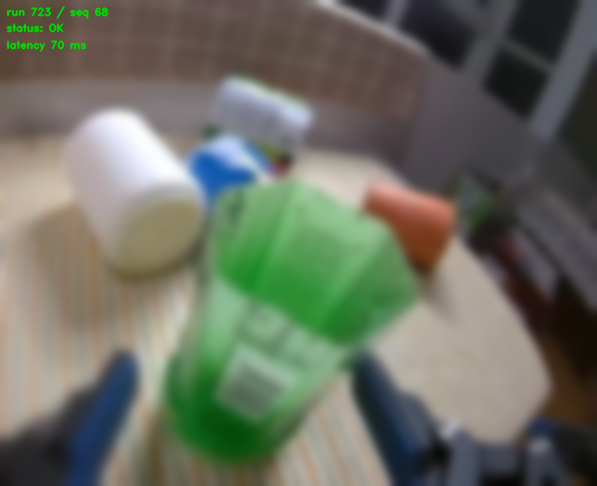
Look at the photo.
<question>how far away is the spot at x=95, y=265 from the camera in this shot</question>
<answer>196 mm</answer>
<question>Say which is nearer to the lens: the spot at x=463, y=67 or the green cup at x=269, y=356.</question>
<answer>the green cup at x=269, y=356</answer>
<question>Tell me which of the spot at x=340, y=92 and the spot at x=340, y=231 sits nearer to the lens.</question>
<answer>the spot at x=340, y=231</answer>
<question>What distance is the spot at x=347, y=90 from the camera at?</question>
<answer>462 mm</answer>
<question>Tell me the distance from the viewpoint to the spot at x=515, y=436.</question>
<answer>225 mm</answer>
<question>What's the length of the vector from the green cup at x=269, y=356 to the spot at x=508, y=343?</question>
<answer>336 mm</answer>
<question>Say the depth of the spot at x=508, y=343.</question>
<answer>311 mm</answer>
